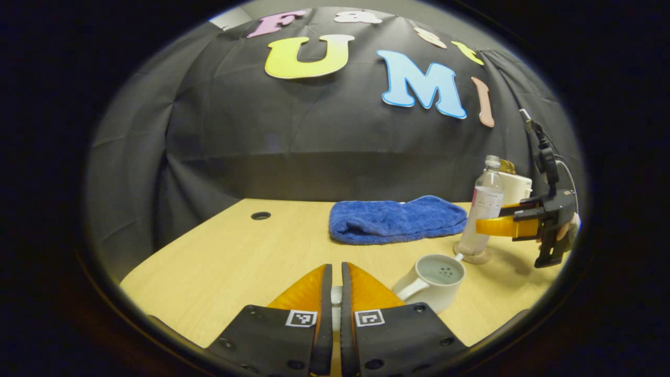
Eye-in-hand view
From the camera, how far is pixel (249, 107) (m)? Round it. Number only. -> 0.46
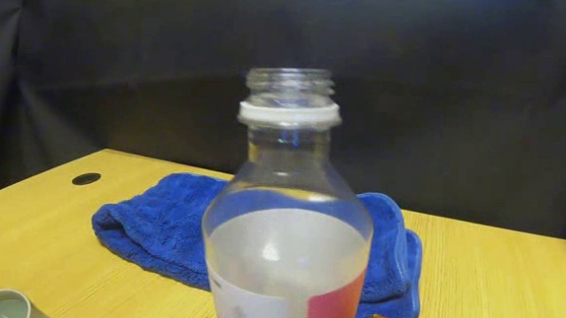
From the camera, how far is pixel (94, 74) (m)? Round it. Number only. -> 0.55
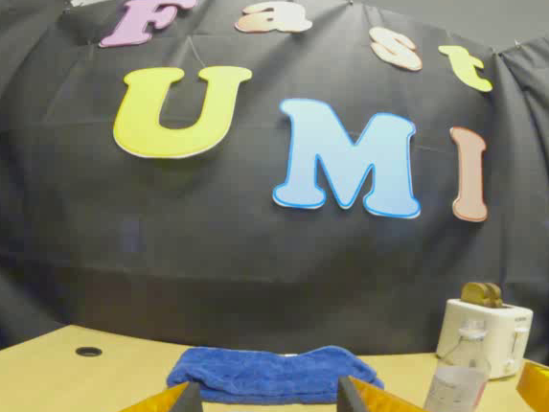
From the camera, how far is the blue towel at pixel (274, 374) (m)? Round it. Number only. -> 0.42
